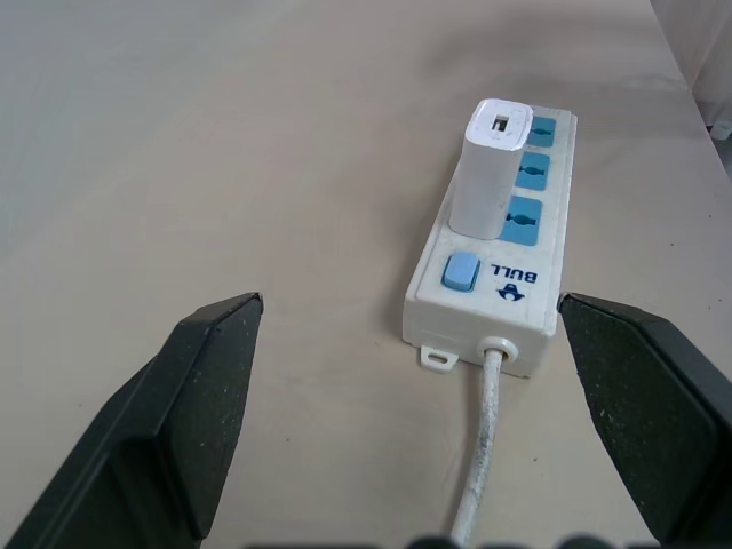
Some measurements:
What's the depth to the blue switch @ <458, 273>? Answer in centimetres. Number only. 17.3
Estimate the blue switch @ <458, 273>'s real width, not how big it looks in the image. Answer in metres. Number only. 0.012
